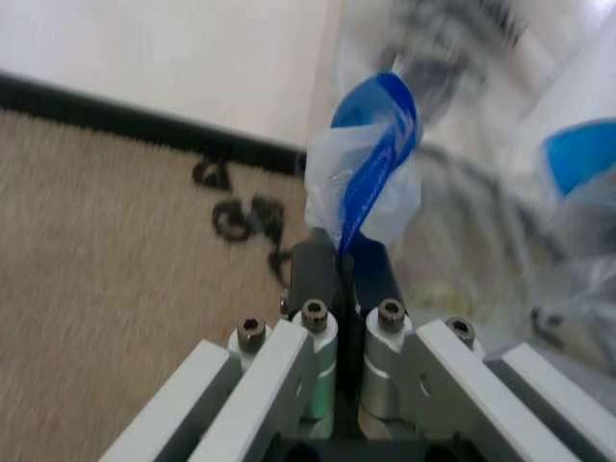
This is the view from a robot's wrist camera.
From where the picture was taken, the surface at (307, 49) is about 43.2 centimetres away.
The surface at (33, 245) sits 39.3 centimetres from the camera.
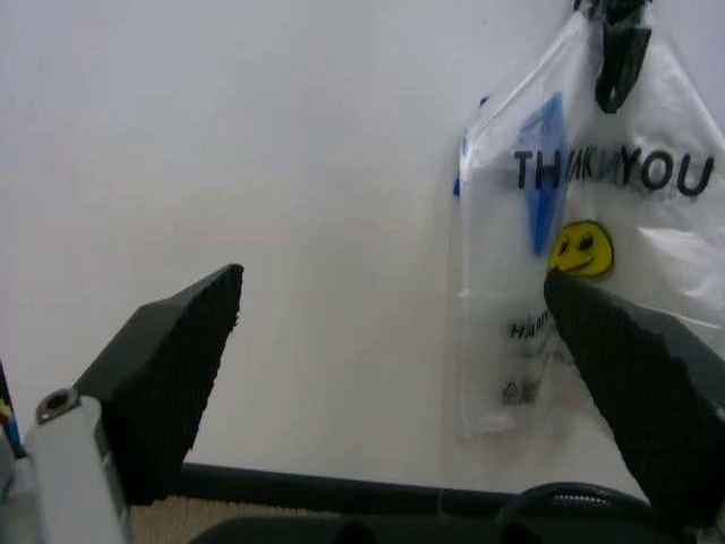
From where the picture was taken, the surface at (605, 197) is about 42.3 centimetres away.
The surface at (415, 340) sits 51.2 centimetres from the camera.
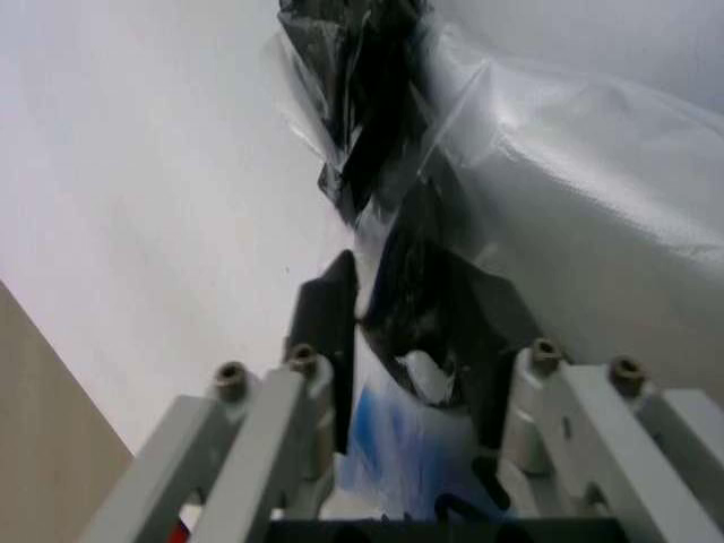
From where the picture was taken, the surface at (33, 285) is about 56.2 centimetres away.
The surface at (206, 104) sits 22.1 centimetres from the camera.
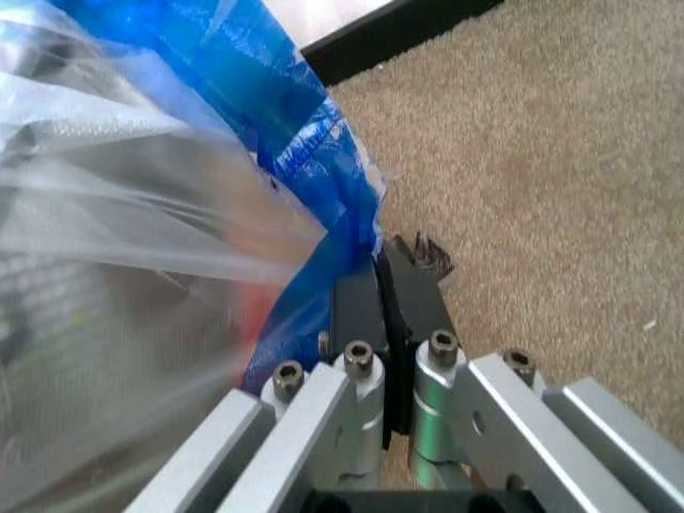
From where the picture was taken, the surface at (420, 26) is about 39.9 centimetres away.
The surface at (435, 170) sits 34.8 centimetres from the camera.
